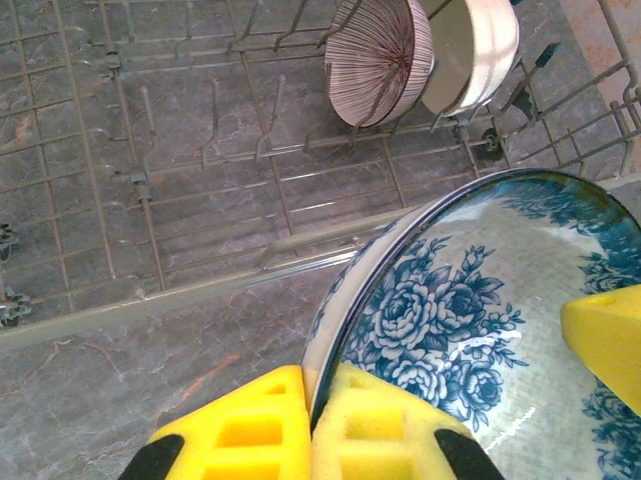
(1) So which is further, the white bowl located at <471, 45> or the rack located at <201, 150>?
A. the white bowl
B. the rack
Solution: B. the rack
(2) Please tell me the depth of the striped bowl located at <386, 55> as seen from the camera.
A. 17.1 centimetres
B. 75.8 centimetres
C. 36.0 centimetres
D. 159.7 centimetres
Solution: C. 36.0 centimetres
(3) Tell me the distance from the viewpoint to the surface at <607, 42>.
A. 96.3 centimetres
B. 55.0 centimetres
Solution: B. 55.0 centimetres
(4) Which is the more distant of the surface at <449, 258> and the surface at <103, 447>?
A. the surface at <103, 447>
B. the surface at <449, 258>
Solution: A. the surface at <103, 447>
(5) Need the farther of the surface at <96, 438> and the surface at <243, 194> from the camera.
A. the surface at <96, 438>
B. the surface at <243, 194>
Solution: B. the surface at <243, 194>
(6) is the surface at <527, 94> further away than 15 centimetres from cam
A. No
B. Yes
Solution: B. Yes
(7) Work out how far the surface at <269, 98> is from the camera's viewpoint.
A. 16.9 centimetres
B. 25.7 centimetres
C. 39.1 centimetres
Solution: C. 39.1 centimetres
